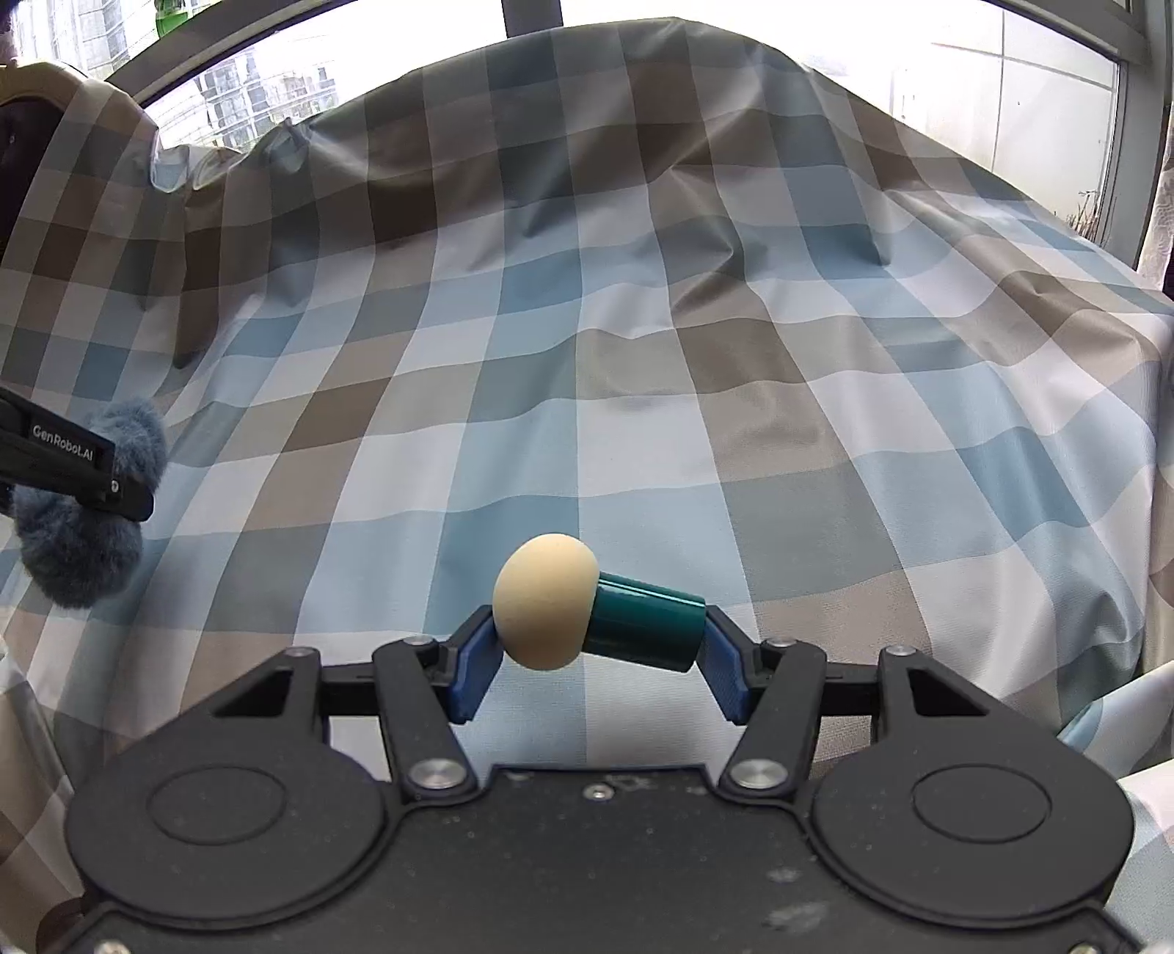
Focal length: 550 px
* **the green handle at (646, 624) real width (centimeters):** 2.8
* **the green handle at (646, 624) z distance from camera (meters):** 0.133
